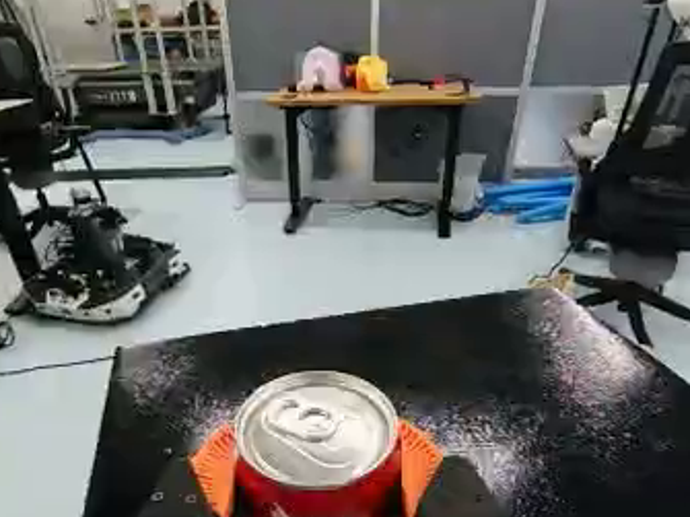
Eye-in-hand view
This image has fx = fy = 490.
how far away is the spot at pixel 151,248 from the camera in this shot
Maybe 230.1 centimetres.
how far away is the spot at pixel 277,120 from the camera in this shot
Maybe 325.2 centimetres.
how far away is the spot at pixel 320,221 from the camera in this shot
Maybe 308.4 centimetres.
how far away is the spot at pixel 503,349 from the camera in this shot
Maybe 44.5 centimetres.
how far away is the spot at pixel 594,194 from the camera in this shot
Maybe 185.0 centimetres.
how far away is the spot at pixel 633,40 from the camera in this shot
Maybe 292.2 centimetres.
